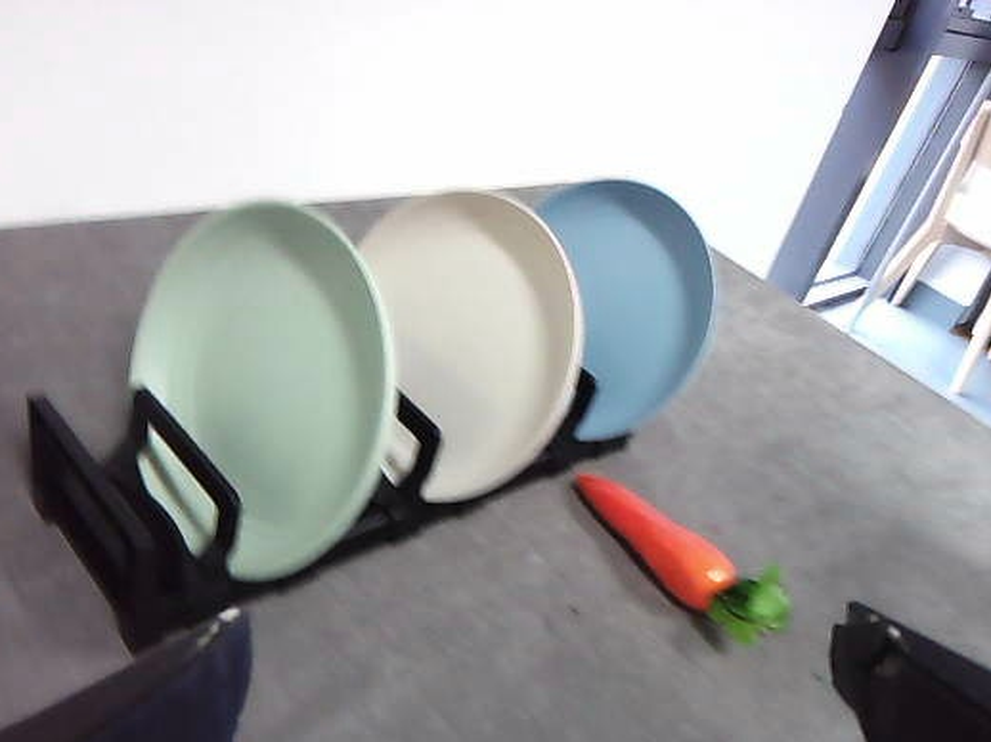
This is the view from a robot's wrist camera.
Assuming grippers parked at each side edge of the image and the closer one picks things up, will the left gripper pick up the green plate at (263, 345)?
yes
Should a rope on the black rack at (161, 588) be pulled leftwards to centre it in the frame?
no
